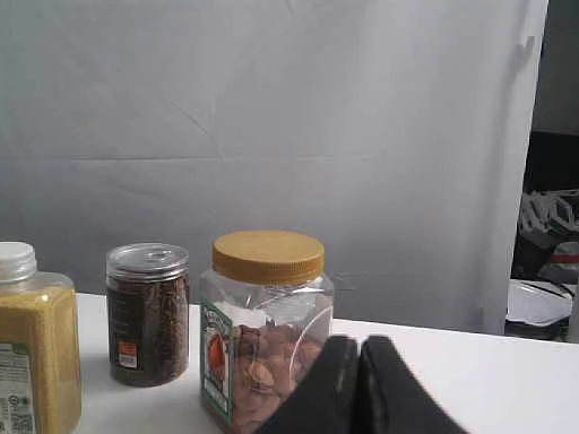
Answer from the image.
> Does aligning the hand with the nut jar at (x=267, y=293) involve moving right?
No.
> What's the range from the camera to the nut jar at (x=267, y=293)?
Roughly 17.5 in.
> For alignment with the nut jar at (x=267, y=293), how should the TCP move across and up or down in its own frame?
Left: 2.6 in, down: 4.5 in.
